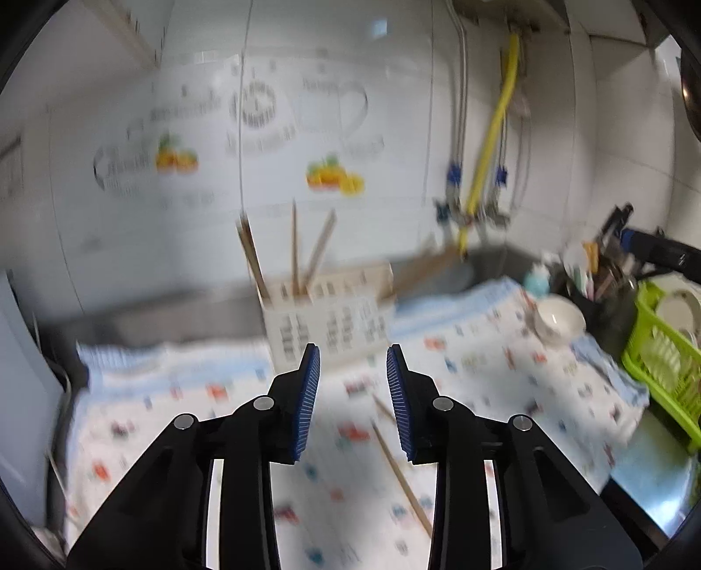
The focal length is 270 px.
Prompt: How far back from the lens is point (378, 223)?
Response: About 47.6 cm

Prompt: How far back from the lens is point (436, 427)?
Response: About 6.7 cm

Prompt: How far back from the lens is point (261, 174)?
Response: About 35.1 cm

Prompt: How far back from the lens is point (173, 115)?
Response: About 25.0 cm

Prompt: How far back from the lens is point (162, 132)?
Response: About 25.5 cm

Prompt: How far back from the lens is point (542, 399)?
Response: About 33.4 cm

